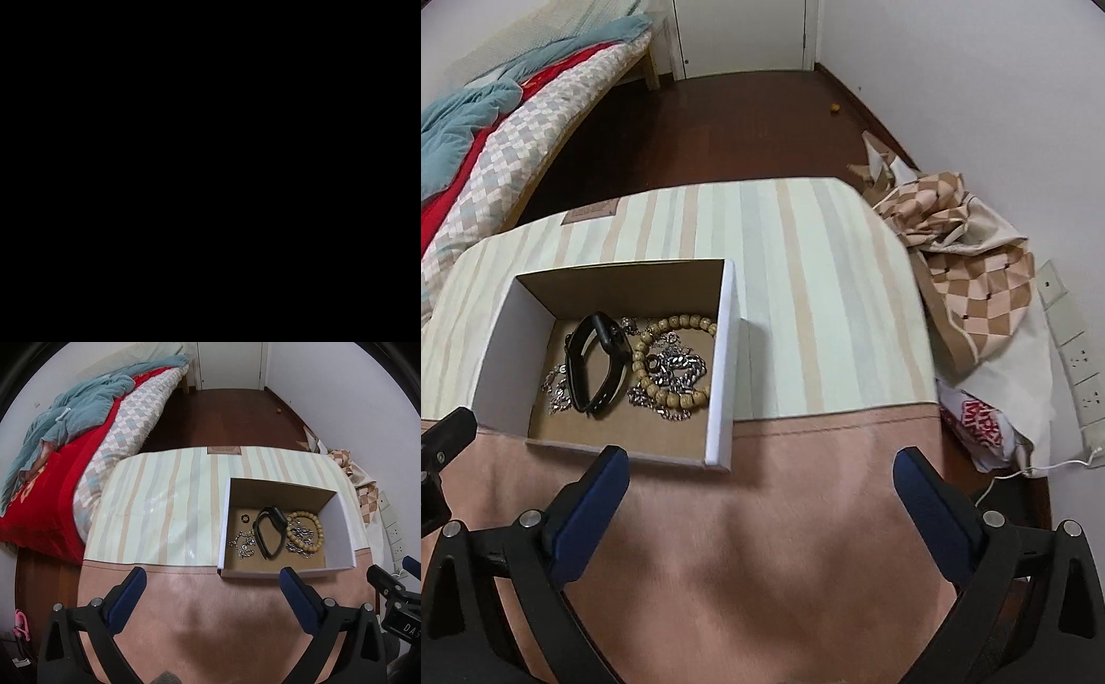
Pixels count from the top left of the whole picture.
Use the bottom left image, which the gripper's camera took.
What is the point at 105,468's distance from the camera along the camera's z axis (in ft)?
1.044

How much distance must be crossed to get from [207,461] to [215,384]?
2.078 meters

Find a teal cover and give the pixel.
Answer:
(79,408)

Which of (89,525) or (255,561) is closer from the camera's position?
(255,561)

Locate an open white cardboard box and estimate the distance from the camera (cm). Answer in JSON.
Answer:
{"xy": [342, 523], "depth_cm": 17.6}

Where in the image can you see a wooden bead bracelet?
(313,531)

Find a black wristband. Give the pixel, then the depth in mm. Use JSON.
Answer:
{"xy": [271, 531], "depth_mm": 238}

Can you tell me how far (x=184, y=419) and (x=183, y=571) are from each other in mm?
1396

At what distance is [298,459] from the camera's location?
1.023 feet

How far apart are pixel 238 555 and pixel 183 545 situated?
0.083m

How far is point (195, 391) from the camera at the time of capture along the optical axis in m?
1.587

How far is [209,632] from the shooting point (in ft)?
0.585

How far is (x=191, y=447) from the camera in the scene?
3.299 ft

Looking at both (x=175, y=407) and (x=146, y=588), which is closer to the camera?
(x=146, y=588)

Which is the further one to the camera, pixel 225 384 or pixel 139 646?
pixel 225 384

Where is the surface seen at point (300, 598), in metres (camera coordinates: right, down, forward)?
(0.051, 0.045, 0.075)

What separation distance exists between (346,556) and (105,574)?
366 millimetres

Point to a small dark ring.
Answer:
(245, 518)

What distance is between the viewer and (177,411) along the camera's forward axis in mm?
1297

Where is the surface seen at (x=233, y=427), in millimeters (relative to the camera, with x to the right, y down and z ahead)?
(165, -724, 1105)

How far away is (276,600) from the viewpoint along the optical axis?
0.193 metres

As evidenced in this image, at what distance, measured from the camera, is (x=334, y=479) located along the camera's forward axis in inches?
11.14
